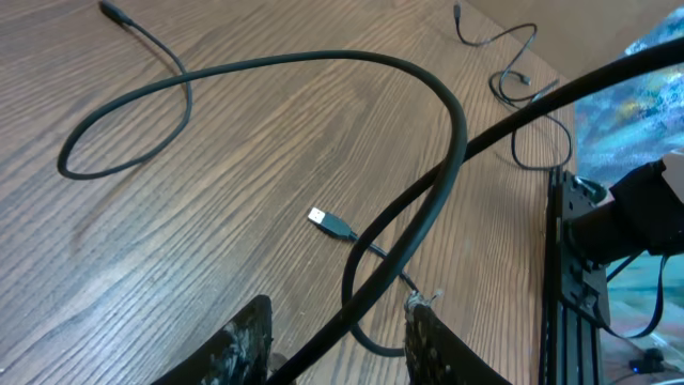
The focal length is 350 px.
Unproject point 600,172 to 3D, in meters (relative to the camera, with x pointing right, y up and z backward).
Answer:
(0.692, 0.055, -0.925)

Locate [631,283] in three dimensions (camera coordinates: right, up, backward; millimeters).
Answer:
(919, -289, -1095)

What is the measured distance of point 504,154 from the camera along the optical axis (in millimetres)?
521

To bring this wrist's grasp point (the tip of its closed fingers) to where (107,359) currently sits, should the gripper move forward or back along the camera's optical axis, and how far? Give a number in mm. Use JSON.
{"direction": "forward", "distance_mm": 113}

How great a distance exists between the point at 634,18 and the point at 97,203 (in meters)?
0.948

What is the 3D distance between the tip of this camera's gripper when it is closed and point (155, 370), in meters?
0.185

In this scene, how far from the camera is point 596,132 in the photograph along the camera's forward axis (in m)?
0.863

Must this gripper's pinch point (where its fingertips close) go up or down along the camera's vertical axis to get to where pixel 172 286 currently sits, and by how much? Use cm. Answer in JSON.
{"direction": "down", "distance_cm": 3.2}

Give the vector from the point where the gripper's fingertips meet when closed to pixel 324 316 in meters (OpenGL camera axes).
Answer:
(-0.014, -0.065, -0.183)

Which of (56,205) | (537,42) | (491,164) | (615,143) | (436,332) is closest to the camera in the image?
(436,332)

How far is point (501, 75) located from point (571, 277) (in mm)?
409

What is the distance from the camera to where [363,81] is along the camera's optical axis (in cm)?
46.4

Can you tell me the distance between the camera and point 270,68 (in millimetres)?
402

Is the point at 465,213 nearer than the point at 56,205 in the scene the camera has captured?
No

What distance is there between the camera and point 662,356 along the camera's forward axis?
1212mm

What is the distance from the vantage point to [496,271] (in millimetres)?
387

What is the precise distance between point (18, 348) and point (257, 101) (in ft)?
0.883

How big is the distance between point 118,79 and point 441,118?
39.2cm

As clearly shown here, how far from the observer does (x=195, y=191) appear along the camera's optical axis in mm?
287

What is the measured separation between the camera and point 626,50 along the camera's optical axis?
72.6cm

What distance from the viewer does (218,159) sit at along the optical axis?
312mm

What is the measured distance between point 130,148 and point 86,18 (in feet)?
0.515

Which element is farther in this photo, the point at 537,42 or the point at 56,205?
the point at 537,42

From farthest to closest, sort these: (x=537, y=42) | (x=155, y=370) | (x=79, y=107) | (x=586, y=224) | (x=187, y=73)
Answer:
(x=537, y=42) > (x=586, y=224) > (x=187, y=73) > (x=79, y=107) > (x=155, y=370)

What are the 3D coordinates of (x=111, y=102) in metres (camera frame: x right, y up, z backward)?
(-0.199, 0.078, -0.295)

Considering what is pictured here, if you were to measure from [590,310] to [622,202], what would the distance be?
121 millimetres

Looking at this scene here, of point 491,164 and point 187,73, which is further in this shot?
point 491,164
